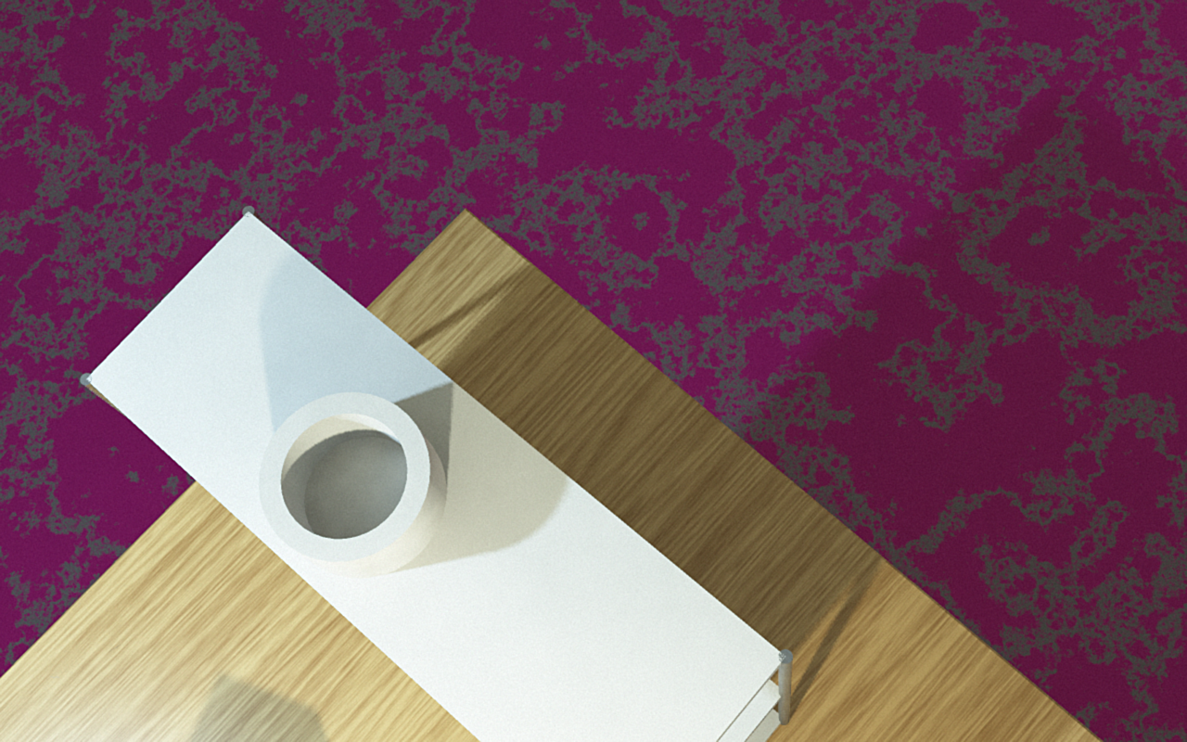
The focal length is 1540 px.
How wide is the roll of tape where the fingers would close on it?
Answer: 111 millimetres
